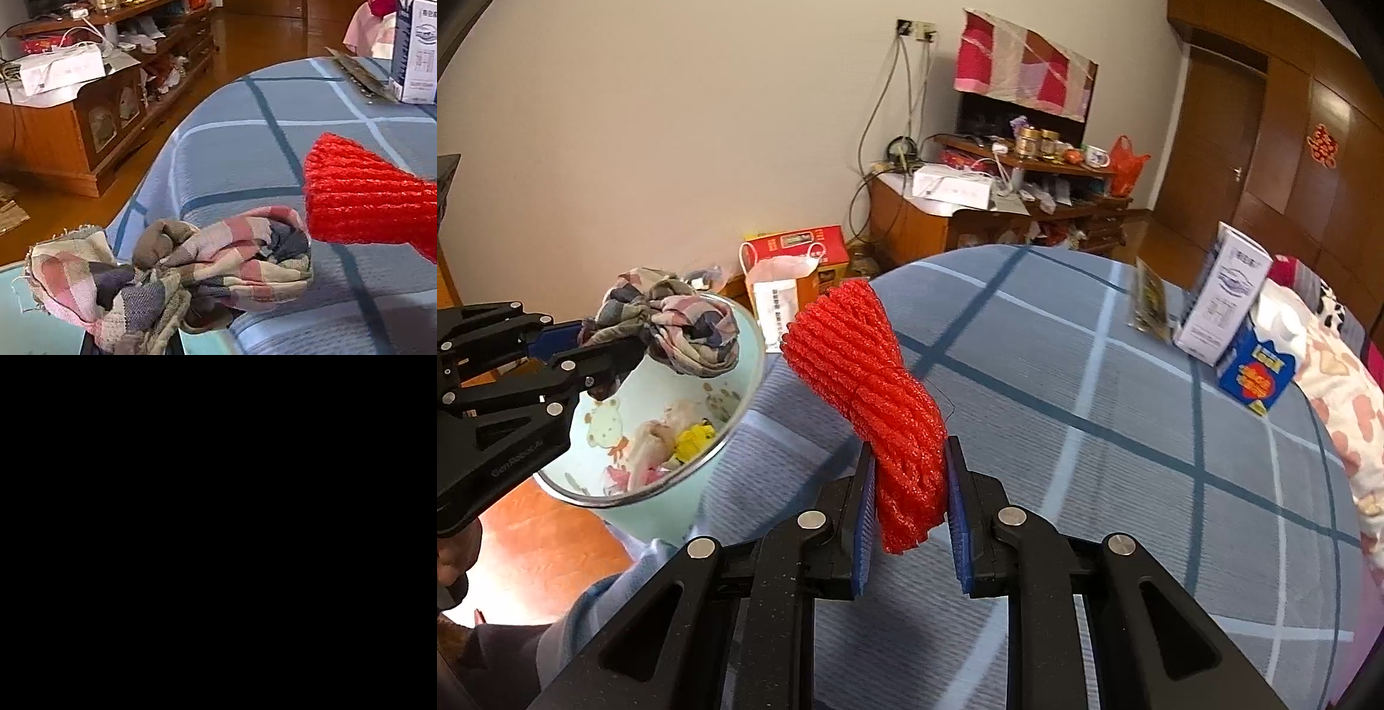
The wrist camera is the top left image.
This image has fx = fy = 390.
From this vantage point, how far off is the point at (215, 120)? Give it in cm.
Approximately 36.4 centimeters.
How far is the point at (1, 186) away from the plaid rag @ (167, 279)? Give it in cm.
It comes to 144.8 centimeters.
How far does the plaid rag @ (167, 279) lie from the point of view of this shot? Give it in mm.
About 111 millimeters from the camera.
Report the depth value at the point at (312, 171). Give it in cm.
It's roughly 17.4 centimeters from the lens.
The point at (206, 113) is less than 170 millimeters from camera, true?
no
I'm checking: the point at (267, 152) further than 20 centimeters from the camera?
yes
